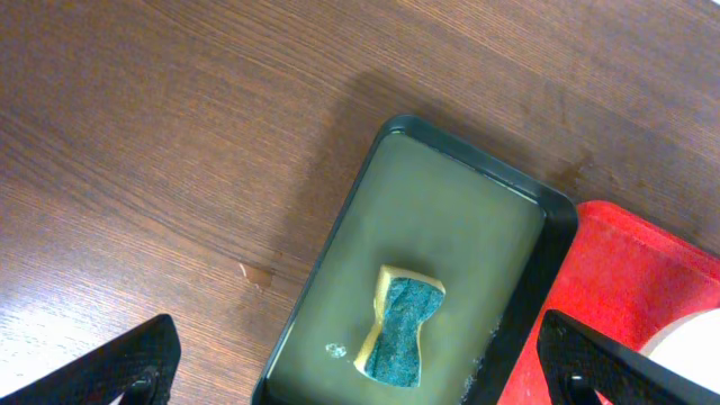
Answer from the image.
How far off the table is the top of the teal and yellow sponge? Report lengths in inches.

1.1in

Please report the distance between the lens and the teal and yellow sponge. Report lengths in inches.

11.8in

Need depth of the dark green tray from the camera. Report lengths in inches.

12.5in

